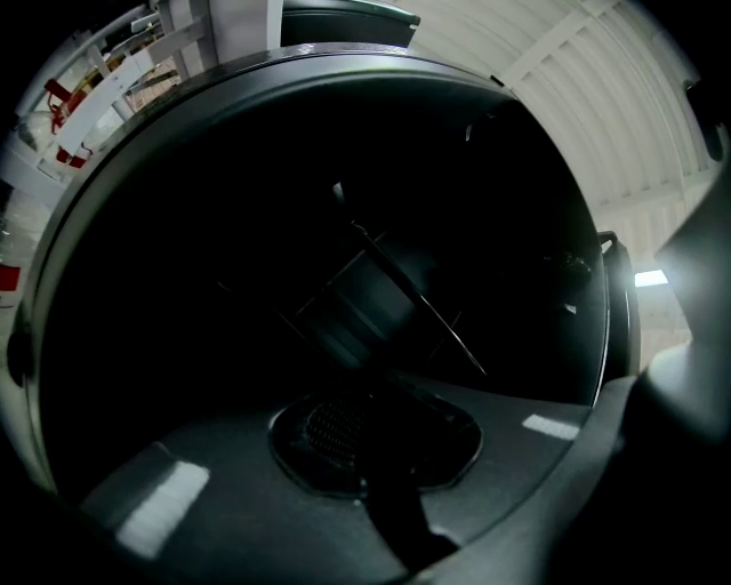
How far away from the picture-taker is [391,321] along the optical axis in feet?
1.17

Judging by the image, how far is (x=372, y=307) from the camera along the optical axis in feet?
1.14

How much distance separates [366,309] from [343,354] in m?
0.10

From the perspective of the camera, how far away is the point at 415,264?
387 mm

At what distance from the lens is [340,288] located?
12.90 inches

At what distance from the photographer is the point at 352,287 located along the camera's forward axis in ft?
1.10

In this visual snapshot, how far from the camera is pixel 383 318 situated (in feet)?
1.16

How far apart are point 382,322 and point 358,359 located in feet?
0.29

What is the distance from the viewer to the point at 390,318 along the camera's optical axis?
0.36 m

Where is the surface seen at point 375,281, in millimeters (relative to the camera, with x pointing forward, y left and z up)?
(352, -16, 16)

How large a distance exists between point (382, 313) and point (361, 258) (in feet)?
0.40

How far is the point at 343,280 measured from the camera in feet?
1.08

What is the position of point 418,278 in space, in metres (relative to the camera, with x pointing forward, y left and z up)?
(0.386, -0.118, 0.026)
